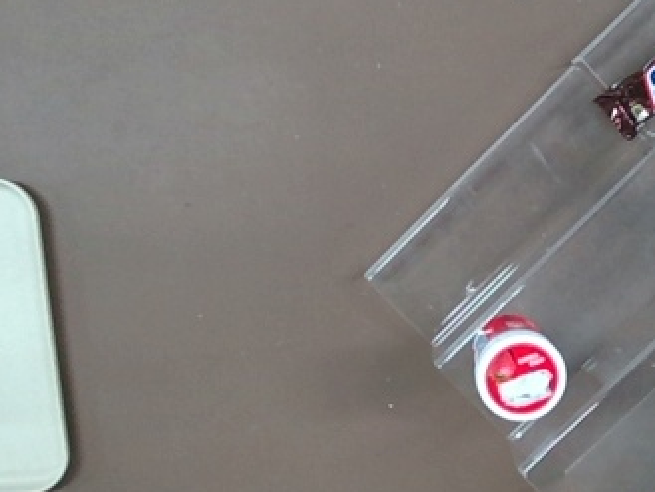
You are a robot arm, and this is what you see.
Comparing the surface at [612, 110] with the surface at [343, 62], the nearer to the camera is the surface at [612, 110].
distance from the surface at [343, 62] to the surface at [612, 110] is roughly 8 inches
Seen from the camera, the surface at [239, 369] lies at a depth of 26 inches.
The depth at the surface at [442, 130] is 24 inches.
Seen from the camera, of the surface at [640, 397] and the surface at [130, 449] the further one is the surface at [130, 449].
The surface at [431, 48] has a depth from the camera of 24 inches.
In the real scene, the surface at [640, 397] and the surface at [239, 369] are separated by 12 inches, point to point.
The vector from the surface at [442, 130] to the surface at [130, 449] has a length of 14 inches.
